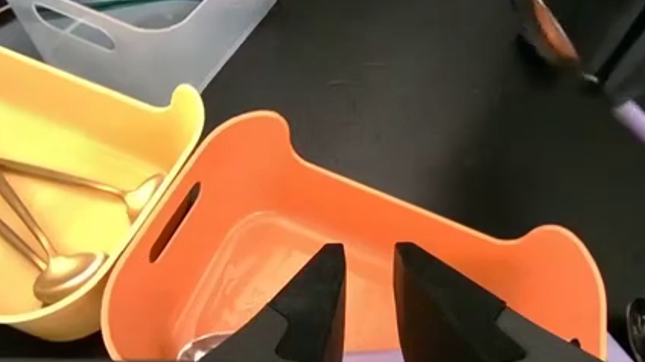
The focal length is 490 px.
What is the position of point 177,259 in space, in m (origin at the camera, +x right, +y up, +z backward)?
(-0.074, -0.040, -0.250)

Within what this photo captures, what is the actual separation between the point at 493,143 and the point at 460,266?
0.438 ft

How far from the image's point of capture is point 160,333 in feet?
0.811

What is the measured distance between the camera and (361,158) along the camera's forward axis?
1.164 feet

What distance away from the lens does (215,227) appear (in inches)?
11.03

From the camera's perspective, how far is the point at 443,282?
0.084m

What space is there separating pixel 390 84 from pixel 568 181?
15.6 centimetres

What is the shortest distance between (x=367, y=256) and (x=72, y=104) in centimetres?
20.5

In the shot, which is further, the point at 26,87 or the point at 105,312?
the point at 26,87

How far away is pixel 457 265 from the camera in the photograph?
0.287m

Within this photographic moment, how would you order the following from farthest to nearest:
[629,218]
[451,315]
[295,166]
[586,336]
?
[629,218] → [295,166] → [586,336] → [451,315]

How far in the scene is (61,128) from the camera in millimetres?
320

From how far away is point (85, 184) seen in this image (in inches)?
11.78

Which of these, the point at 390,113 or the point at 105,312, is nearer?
the point at 105,312

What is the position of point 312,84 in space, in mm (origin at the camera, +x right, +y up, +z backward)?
(-8, 76, -389)

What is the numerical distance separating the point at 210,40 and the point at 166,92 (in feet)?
0.153

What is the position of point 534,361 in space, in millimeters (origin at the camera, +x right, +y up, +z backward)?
(25, -22, -59)

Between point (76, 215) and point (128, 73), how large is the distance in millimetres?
97

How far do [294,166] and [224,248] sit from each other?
0.214 ft

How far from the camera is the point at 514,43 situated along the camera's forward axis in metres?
0.458

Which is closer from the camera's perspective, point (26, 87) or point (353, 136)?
point (26, 87)

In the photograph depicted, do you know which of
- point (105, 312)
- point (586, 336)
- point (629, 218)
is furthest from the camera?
point (629, 218)

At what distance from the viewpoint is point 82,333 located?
0.239m
